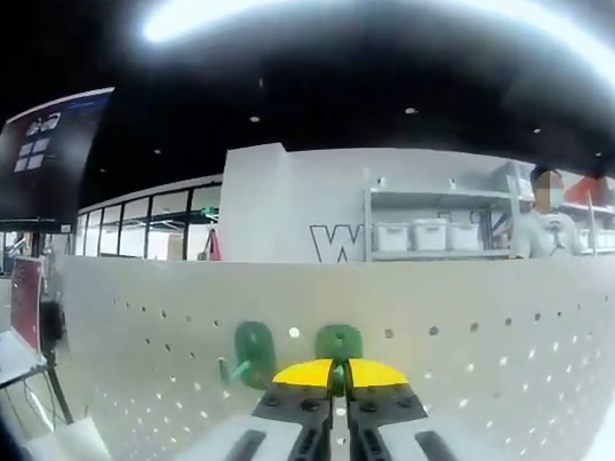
What is the direct line distance between pixel <520, 262> and the green hook @ <337, 341>? Reply in plain English.
Answer: About 12.0 cm apart.
Distance of the pegboard @ <494, 341> from the lens? Reply in plain English.
Answer: About 9.9 cm.
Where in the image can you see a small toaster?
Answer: No small toaster in view, so I can't say.
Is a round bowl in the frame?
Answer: no
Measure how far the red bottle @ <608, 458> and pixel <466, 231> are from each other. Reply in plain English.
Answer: I can't find the red bottle in this picture.
